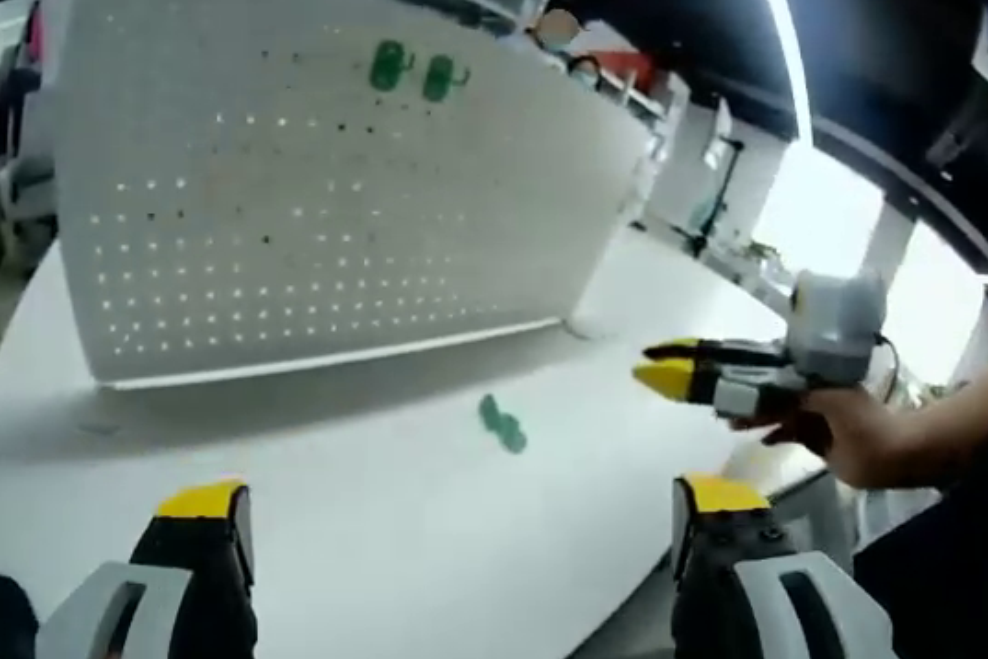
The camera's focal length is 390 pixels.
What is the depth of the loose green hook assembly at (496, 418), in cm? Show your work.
Physical span ~ 7.2 cm
Edge pixels: (479, 401), (525, 447)
Span in the image = sqrt((525 - 479)**2 + (447 - 401)**2) = 65 px
Distance from the camera = focal length * physical span / span in the image = 390 * 7.2 / 65 = 43.2 cm
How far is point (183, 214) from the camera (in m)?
0.249
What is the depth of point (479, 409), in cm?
43.1
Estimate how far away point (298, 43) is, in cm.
22.8
